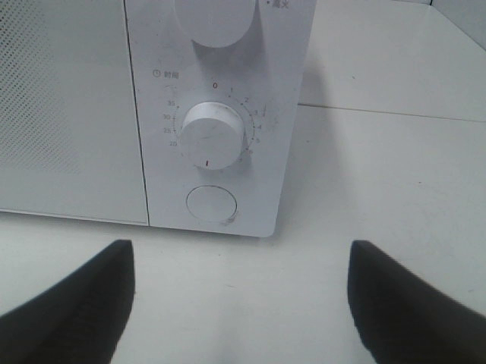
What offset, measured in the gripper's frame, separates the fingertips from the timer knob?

1.5 cm to the left, 1.3 cm up and 10.3 cm forward in the hand's frame.

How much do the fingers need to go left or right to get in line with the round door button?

It's 1.9 cm to the left.

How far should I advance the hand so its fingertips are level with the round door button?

About 13.8 cm, forward only.

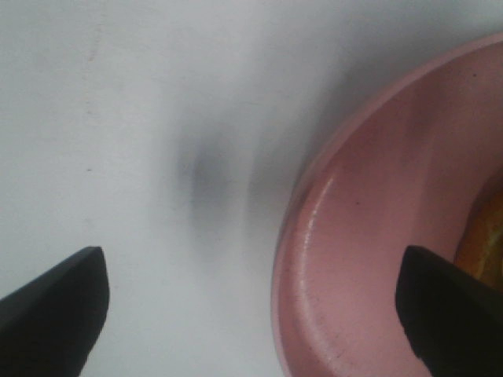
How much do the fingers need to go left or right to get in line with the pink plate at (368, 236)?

It's 5.6 cm to the right.

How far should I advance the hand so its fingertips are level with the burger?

About 5.3 cm, forward only.

